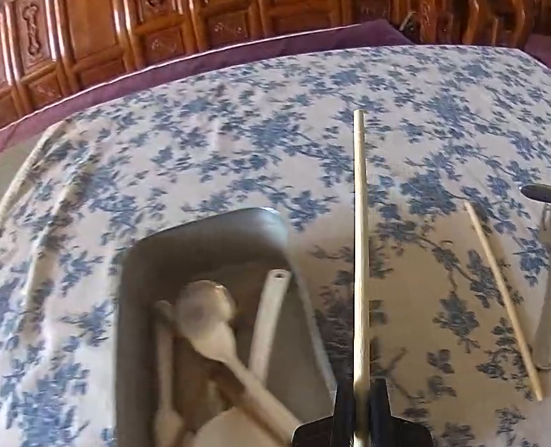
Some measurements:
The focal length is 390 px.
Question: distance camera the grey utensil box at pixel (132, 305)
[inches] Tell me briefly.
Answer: Around 10 in.

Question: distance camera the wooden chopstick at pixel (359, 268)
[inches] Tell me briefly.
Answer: Around 6 in.

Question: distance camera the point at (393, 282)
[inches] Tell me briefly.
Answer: Around 11 in.

